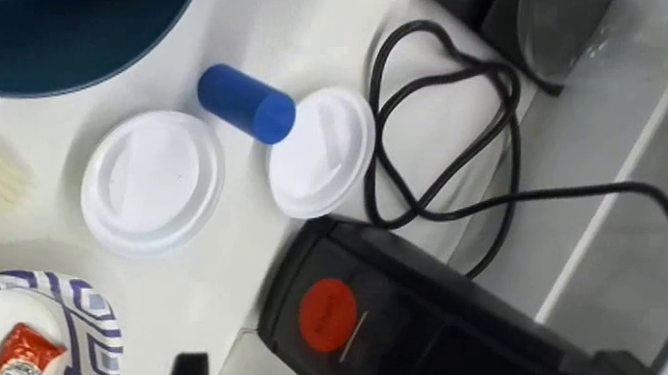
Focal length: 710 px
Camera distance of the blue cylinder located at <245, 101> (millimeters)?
390 millimeters
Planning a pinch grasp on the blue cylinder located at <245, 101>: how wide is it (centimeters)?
2.8 centimeters
